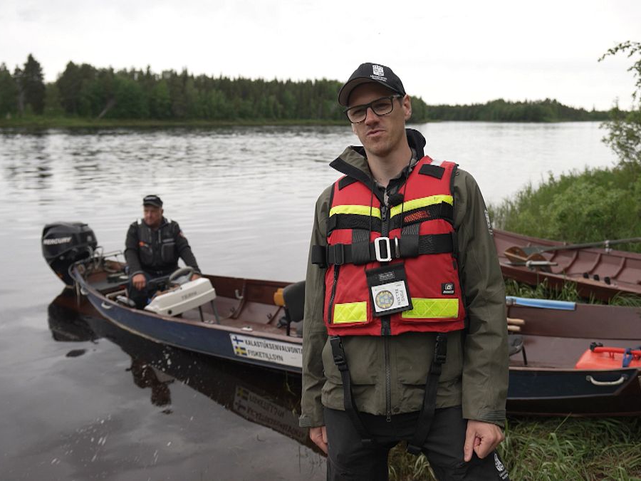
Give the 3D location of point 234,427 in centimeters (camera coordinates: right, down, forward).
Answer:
(-94, 205, 686)

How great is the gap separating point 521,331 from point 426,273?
195 inches

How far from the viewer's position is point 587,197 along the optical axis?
1153 centimetres

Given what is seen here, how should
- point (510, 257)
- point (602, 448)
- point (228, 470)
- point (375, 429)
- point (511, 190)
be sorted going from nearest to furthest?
point (375, 429), point (602, 448), point (228, 470), point (510, 257), point (511, 190)

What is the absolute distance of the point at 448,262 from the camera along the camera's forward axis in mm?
2338

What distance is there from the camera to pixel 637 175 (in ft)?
49.5

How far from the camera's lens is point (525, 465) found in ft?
15.7

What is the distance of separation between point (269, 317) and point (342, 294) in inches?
263

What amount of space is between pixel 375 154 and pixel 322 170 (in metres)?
30.4

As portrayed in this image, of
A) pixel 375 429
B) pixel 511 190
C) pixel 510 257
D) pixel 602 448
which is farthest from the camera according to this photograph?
pixel 511 190

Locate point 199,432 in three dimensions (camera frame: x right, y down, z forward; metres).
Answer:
(-1.30, 2.08, 6.79)

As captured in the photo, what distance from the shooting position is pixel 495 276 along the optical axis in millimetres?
2297

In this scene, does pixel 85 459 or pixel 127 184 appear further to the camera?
pixel 127 184

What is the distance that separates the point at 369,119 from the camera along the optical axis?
7.89ft

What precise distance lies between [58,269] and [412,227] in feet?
34.8

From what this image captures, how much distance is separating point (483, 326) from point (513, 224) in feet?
41.2

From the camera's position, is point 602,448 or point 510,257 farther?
point 510,257

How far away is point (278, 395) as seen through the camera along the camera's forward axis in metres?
7.52

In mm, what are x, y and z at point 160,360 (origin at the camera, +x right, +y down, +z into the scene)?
(-2249, 1698, 8896)

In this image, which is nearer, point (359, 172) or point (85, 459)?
point (359, 172)

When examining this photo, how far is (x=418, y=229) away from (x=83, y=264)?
1011 cm

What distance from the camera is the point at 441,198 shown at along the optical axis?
7.70ft

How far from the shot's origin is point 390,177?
253 centimetres
